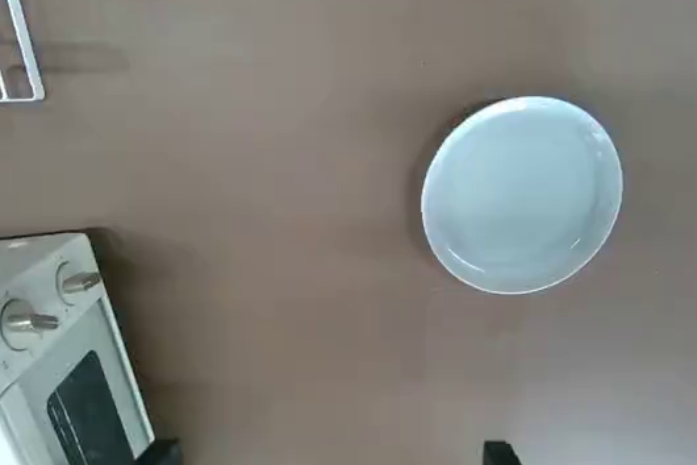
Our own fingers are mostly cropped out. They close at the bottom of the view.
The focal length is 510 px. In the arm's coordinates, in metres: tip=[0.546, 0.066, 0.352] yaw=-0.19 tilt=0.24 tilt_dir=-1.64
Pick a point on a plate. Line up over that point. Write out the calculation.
Plate: pixel (522, 192)
Where the gripper would land: (348, 202)
Error right in the picture: about 0.165 m
Error up in the picture: about 0.008 m
Picture right, in the arm's axes = (cos(yaw), sin(yaw)) = (cos(-0.19), sin(-0.19)) = (0.982, -0.189)
Picture up, in the arm's axes = (-sin(yaw), cos(yaw)) = (0.189, 0.982)
Move = error right * picture right + error up * picture up = 0.165 * (0.982, -0.189) + 0.008 * (0.189, 0.982) = (0.164, -0.023) m
Goal = tip + move = (0.546, 0.066) + (0.164, -0.023) = (0.710, 0.043) m
Distance to move = sqrt(0.164^2 + (-0.023)^2) = 0.166 m
Lined up to begin with (within 0.02 m)? 0.166 >= 0.02, so no
